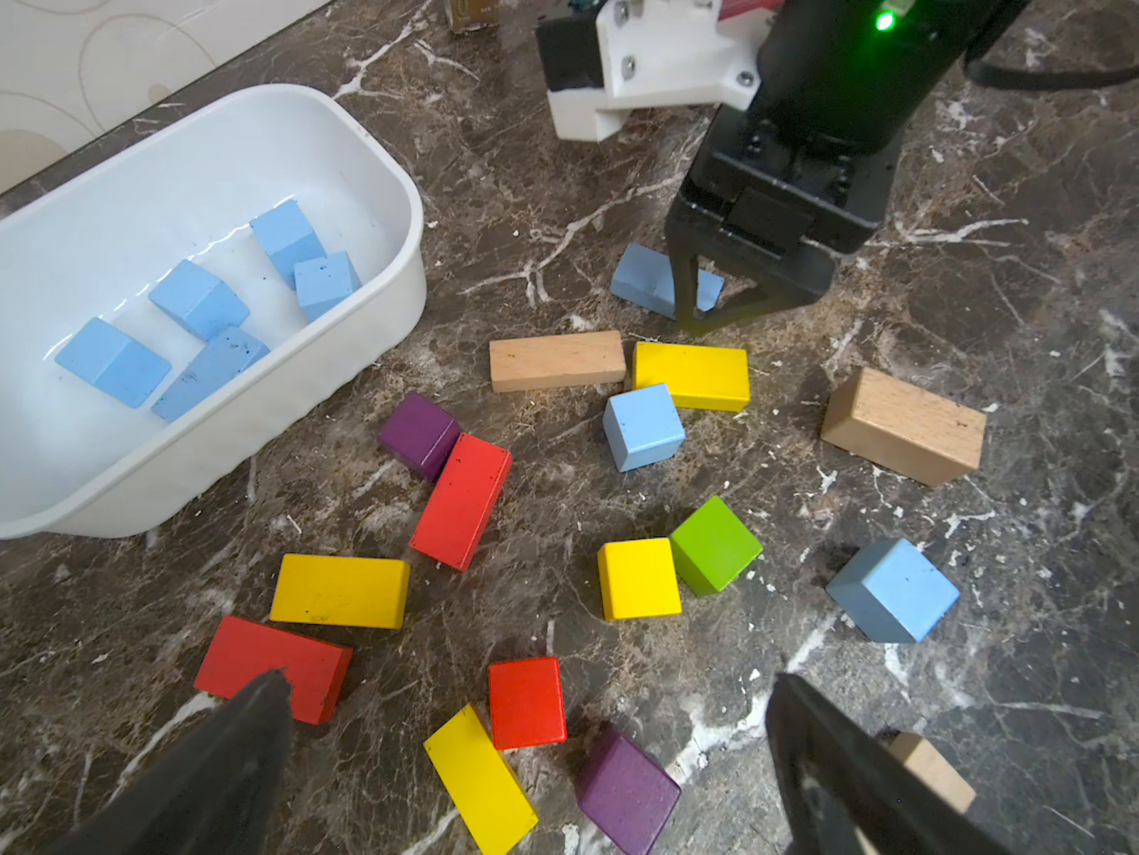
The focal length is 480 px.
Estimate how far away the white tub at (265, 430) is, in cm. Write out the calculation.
Real size ≈ 16.8 cm
Opposite edges: (73, 180), (236, 464)
Apparent size = sqrt((236 - 73)^2 + (464 - 180)^2) = 327 px
Distance = focal length * real size / apparent size = 480 * 16.8 / 327 = 24.7 cm
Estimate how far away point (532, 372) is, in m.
0.264
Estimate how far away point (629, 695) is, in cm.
22.0
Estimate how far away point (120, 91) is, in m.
0.386
